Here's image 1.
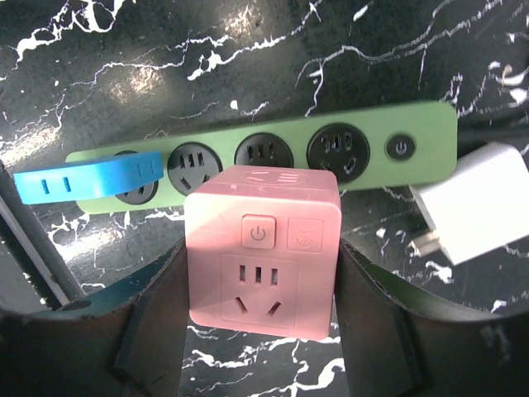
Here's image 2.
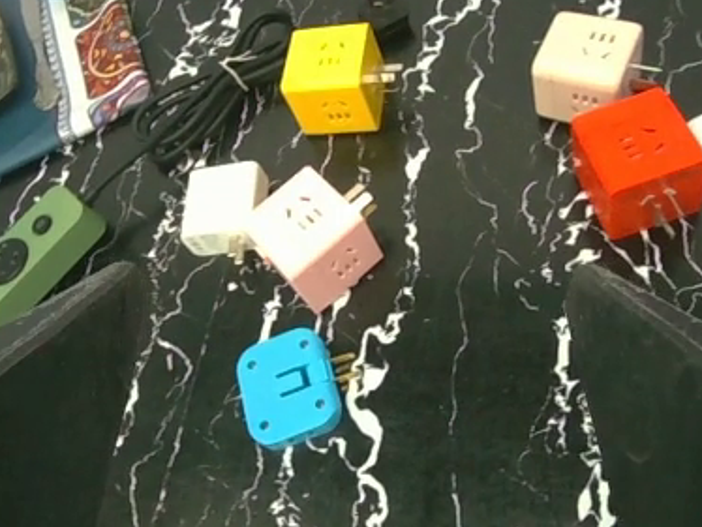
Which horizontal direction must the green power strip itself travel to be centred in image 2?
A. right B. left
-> A
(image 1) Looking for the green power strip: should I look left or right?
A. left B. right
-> B
